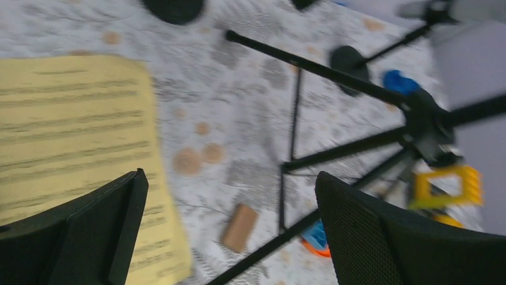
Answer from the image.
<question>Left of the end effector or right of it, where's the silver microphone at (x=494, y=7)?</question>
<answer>right</answer>
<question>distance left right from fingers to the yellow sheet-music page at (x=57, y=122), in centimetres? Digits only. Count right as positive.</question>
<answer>-20.2</answer>
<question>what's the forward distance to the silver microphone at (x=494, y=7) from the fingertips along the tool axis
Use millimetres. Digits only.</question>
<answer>278</answer>
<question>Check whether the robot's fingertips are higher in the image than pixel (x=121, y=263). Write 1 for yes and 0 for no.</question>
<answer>1</answer>
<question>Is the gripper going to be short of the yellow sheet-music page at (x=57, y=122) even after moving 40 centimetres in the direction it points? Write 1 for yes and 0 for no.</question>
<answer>0</answer>
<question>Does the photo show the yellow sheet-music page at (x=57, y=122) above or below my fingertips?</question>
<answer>above</answer>
